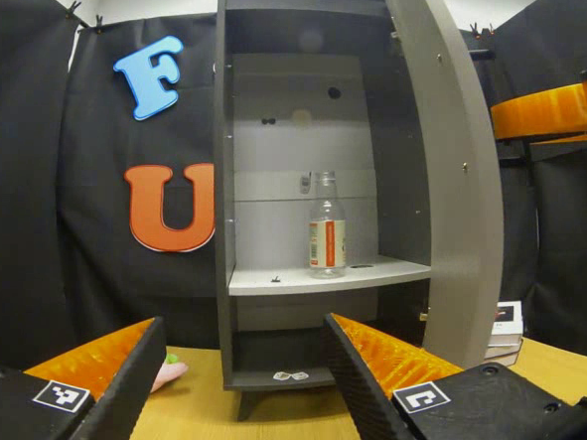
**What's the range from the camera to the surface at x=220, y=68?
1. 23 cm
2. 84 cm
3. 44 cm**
3

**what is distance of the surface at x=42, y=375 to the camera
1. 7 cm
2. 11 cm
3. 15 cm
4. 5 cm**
1

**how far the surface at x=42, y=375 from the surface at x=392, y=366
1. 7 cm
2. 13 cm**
2

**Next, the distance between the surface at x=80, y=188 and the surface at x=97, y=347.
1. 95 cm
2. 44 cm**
1

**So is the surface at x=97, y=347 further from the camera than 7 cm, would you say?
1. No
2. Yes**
2

